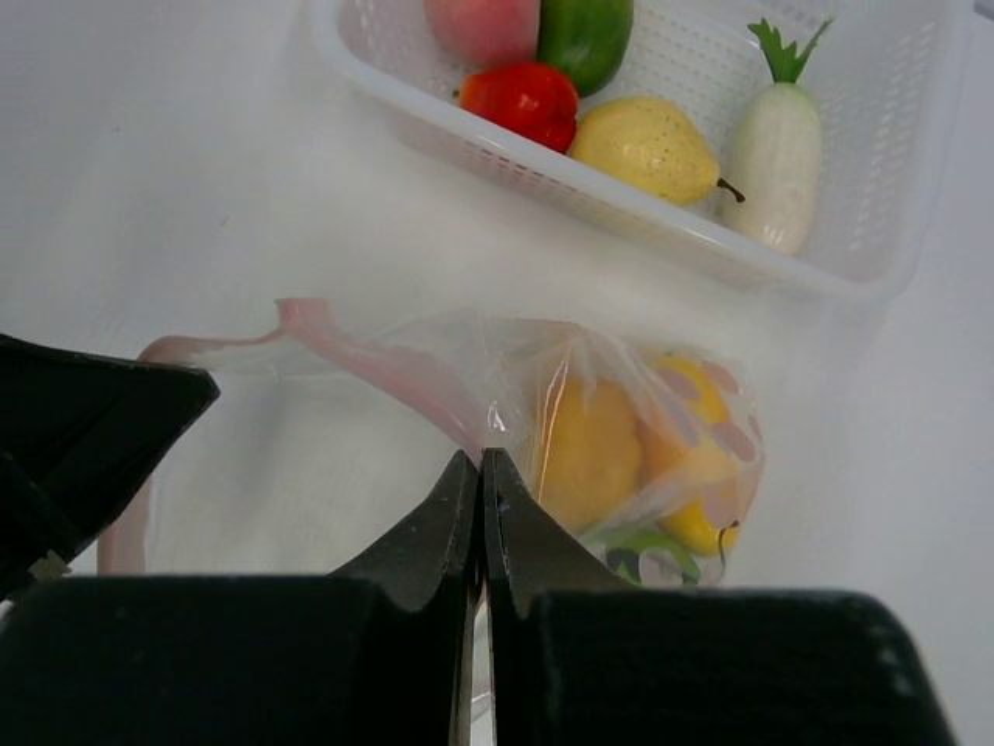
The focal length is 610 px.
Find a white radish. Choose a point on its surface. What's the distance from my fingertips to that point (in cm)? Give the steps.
Where the fingertips would meet: pixel (481, 461), depth ≈ 14.9 cm
White radish: pixel (774, 167), depth ≈ 38.4 cm
Ahead = object depth - fingertip depth = 38.4 - 14.9 = 23.5 cm
Right of the fingertips ≈ 18.0 cm
Down from the fingertips ≈ -15.4 cm
Straight-line distance = sqrt(ahead^2 + right^2 + down^2) = sqrt(23.5^2 + 18.0^2 + (-15.4)^2) = 33.4 cm
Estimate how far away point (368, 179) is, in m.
0.393
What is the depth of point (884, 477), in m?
0.423
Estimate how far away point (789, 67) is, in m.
0.411
